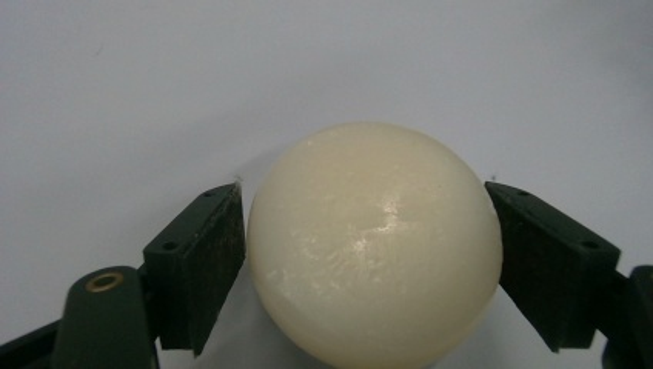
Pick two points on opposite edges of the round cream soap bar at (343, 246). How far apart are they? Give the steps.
Physical span ≈ 5.6 cm
Opposite edges: (248, 246), (501, 246)
Apparent span = 501 - 248 = 253 px
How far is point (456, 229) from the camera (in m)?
0.070
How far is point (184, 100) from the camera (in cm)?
14.0
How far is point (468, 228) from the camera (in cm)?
7.1
